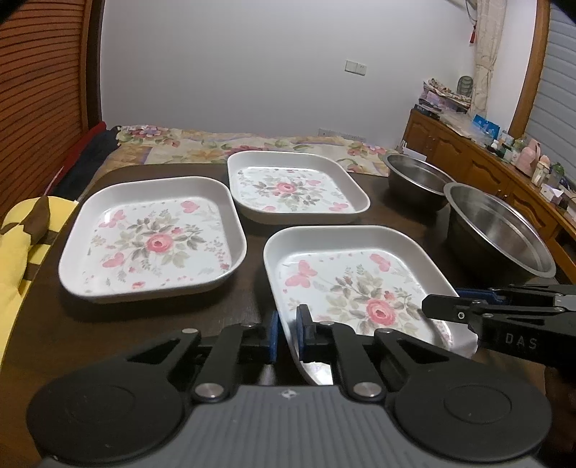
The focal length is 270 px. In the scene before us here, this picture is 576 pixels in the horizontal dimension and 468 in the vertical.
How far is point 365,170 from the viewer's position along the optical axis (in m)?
1.098

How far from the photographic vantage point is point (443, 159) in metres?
1.561

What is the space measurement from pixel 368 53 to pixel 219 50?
104.8 centimetres

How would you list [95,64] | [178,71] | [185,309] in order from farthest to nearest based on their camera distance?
[178,71]
[95,64]
[185,309]

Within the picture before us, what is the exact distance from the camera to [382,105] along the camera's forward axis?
5.945ft

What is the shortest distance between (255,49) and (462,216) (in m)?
1.826

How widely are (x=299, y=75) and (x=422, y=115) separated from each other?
983 mm

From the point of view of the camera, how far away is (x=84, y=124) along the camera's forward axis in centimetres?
71.8

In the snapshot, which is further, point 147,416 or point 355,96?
point 355,96

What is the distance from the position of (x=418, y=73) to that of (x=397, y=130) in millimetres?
544

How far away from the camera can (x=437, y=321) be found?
0.575 feet

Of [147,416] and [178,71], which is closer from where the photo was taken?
[147,416]

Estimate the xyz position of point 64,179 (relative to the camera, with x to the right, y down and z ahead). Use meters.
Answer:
(-0.700, -0.227, 0.589)

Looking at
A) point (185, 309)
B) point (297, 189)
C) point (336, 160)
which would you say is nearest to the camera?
point (185, 309)

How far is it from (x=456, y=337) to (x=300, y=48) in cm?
194.5

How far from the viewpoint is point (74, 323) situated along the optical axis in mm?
137

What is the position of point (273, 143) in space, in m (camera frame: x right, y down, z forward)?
(-0.080, -0.489, 1.151)

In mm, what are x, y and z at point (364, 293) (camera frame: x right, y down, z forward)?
(52, 29, 186)

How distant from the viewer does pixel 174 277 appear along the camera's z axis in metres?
0.182

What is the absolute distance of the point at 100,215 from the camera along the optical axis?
21.2cm

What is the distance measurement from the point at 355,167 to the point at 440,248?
898mm

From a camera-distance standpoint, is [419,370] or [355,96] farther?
[355,96]

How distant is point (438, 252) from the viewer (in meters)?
0.268
